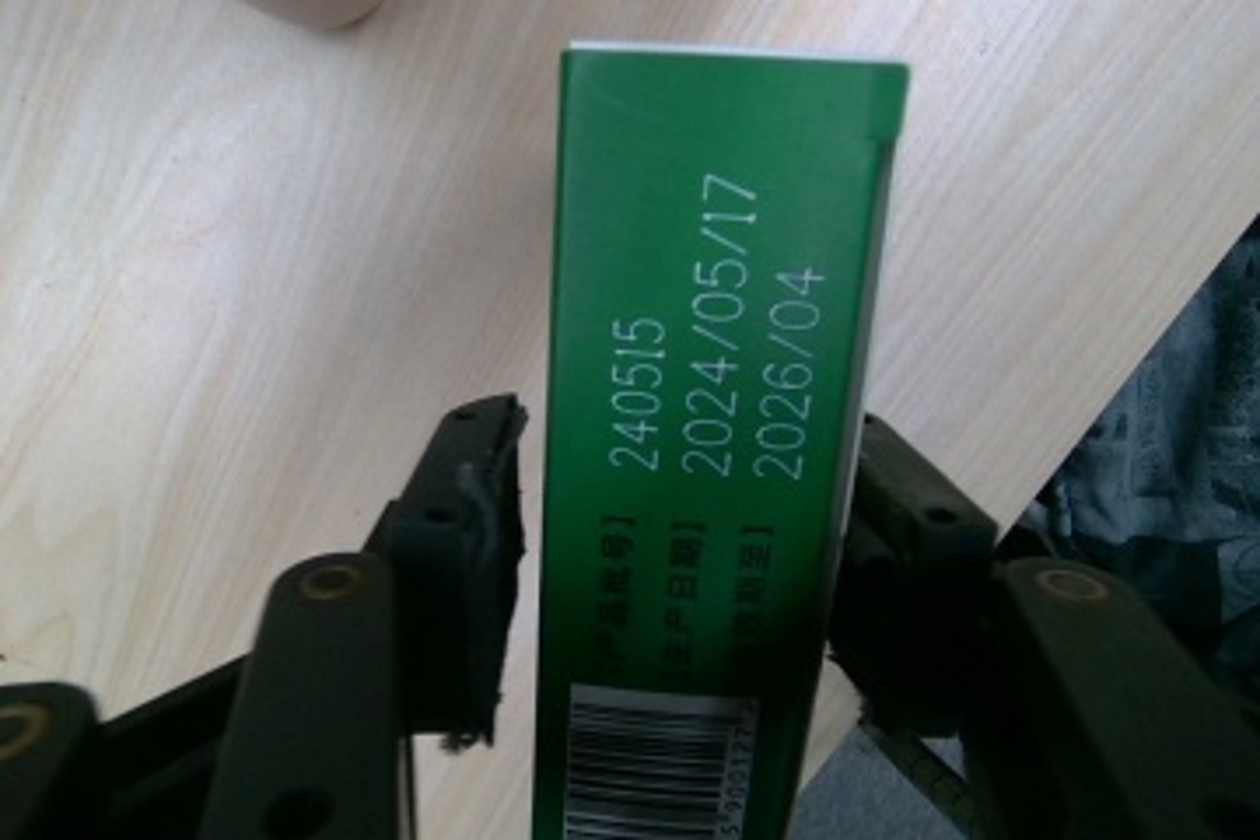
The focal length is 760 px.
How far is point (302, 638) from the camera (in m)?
0.064
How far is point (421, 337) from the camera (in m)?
0.210
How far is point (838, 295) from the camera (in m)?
0.069
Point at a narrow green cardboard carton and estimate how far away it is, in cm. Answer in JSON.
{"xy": [729, 148], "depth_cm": 6.6}
